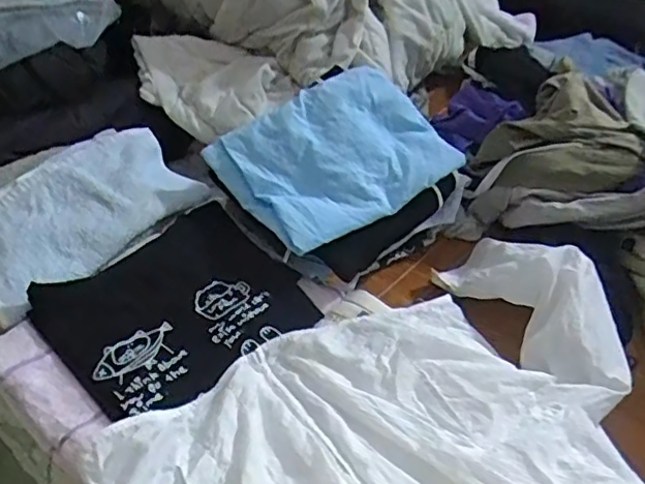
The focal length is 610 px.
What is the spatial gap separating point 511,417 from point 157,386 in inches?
13.53

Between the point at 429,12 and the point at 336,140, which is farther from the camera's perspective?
the point at 429,12

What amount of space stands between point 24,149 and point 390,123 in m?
0.49

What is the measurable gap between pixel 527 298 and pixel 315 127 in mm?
325

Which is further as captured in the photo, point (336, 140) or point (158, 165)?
point (158, 165)

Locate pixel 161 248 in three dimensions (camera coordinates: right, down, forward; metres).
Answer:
(-0.187, 0.008, 0.704)

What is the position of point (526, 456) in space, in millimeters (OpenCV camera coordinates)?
(175, 184, 519)

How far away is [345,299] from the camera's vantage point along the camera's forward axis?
2.376ft

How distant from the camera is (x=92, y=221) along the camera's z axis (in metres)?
0.73

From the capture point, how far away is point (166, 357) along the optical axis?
2.064ft

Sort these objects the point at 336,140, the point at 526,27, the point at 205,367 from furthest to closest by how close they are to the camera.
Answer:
the point at 526,27 → the point at 336,140 → the point at 205,367

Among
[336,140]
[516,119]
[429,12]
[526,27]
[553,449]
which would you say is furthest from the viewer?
[526,27]

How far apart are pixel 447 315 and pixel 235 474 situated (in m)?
0.29

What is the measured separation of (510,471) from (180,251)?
0.42 metres

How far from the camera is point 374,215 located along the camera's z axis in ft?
2.35

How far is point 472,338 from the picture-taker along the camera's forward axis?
64.2 centimetres

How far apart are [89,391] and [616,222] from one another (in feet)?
2.17

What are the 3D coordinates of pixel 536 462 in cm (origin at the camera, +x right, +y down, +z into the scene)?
(18.2, 18.8, 51.5)

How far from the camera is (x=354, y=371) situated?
0.60 meters

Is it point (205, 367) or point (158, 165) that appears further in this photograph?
point (158, 165)

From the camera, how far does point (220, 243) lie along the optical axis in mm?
732

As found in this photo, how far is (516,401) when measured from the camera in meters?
0.57

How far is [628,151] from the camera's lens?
779mm
